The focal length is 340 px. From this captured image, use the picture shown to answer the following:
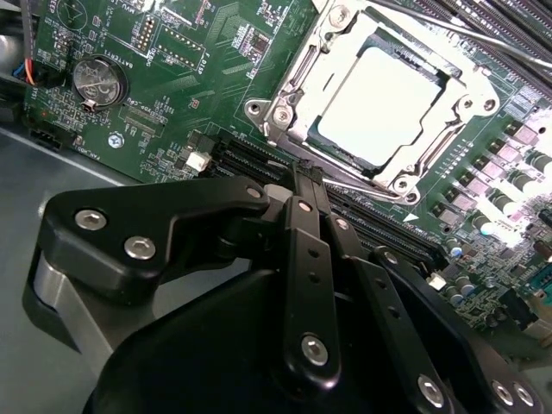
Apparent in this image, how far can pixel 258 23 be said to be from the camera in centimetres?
14.3

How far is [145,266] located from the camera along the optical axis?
68mm

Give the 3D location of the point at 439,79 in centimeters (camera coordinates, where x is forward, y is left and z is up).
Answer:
(14.8, -7.2, 5.5)

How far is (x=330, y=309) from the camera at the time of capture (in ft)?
0.246

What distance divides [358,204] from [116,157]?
0.420ft

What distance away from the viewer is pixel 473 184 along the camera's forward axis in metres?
0.170

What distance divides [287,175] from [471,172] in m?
0.097

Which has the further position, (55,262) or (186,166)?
(186,166)

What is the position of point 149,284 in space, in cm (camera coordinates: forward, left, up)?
(6.9, 2.5, -1.6)

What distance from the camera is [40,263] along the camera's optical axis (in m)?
0.072

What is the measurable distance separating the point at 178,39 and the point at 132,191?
0.300 feet

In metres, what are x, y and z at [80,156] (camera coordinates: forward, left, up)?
(0.171, 0.098, 0.025)

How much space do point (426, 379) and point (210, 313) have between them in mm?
46

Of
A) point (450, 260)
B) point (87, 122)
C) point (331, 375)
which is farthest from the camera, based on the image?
point (450, 260)

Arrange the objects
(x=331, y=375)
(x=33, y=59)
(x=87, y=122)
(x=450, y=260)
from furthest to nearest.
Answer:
1. (x=450, y=260)
2. (x=87, y=122)
3. (x=33, y=59)
4. (x=331, y=375)

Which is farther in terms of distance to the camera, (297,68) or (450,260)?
(450,260)

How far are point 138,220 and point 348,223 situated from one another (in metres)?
0.077

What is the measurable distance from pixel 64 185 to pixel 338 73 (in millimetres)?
140

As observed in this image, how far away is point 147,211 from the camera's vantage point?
0.269ft

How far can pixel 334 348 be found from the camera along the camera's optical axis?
6.6 centimetres

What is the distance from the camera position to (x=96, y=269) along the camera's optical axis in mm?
66

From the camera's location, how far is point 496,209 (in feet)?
0.604

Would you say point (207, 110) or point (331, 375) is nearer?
point (331, 375)
